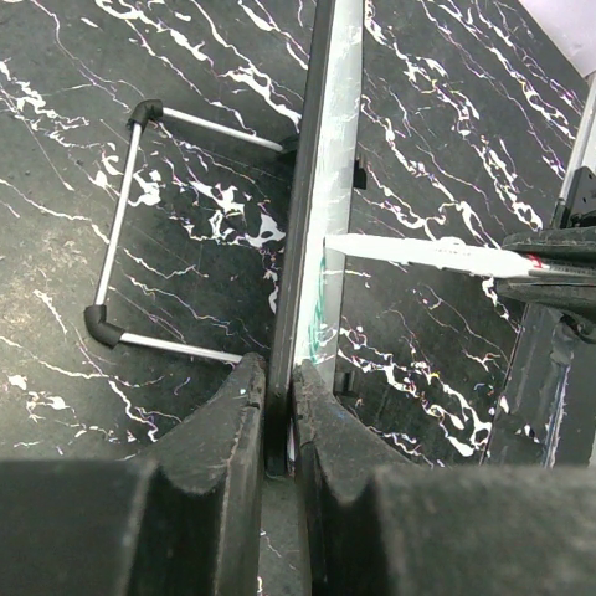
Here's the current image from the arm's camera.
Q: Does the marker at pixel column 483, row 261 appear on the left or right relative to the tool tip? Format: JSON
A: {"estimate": "right"}
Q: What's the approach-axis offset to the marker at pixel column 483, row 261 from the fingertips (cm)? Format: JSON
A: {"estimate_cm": 5.3}
